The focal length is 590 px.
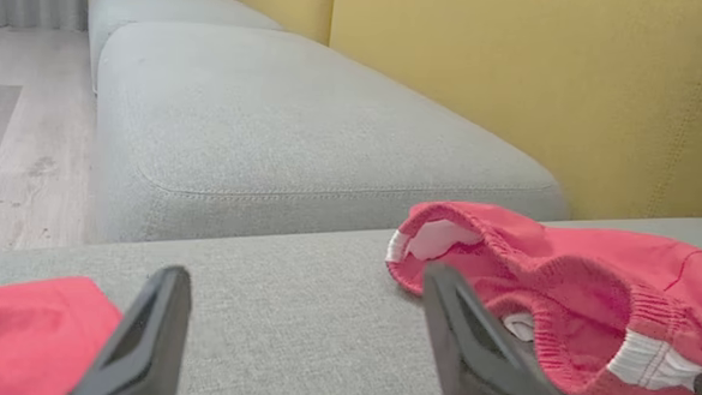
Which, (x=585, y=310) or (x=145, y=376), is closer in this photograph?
(x=145, y=376)

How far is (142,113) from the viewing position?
76.7cm

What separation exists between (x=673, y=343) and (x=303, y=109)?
0.61 metres

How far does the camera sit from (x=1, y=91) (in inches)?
77.10

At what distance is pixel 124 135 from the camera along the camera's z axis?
72.6 centimetres

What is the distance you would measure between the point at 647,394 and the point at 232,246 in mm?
263

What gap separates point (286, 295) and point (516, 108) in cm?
71.6

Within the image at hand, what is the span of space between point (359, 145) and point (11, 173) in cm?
104.1

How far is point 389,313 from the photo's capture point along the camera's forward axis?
32.7 centimetres

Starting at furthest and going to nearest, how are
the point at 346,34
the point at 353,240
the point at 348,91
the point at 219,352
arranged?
the point at 346,34 → the point at 348,91 → the point at 353,240 → the point at 219,352

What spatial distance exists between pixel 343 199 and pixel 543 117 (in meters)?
0.41

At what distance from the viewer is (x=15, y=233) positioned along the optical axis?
3.561 ft

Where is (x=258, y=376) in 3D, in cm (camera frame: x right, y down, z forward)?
(-4.2, 8.2, 26.2)

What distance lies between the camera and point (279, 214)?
0.61m

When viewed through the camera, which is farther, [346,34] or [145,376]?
[346,34]

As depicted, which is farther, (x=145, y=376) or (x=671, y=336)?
(x=671, y=336)

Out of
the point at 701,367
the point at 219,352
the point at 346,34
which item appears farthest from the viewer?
the point at 346,34

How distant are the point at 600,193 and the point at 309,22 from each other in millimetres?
1162

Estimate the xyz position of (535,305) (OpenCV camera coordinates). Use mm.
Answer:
(92, 55, 299)

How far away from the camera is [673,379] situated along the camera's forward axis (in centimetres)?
23.8

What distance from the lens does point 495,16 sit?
1.02 meters

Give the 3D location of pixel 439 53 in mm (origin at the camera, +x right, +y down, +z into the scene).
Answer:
(168, -274, 1161)

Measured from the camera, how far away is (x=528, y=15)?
0.94 m
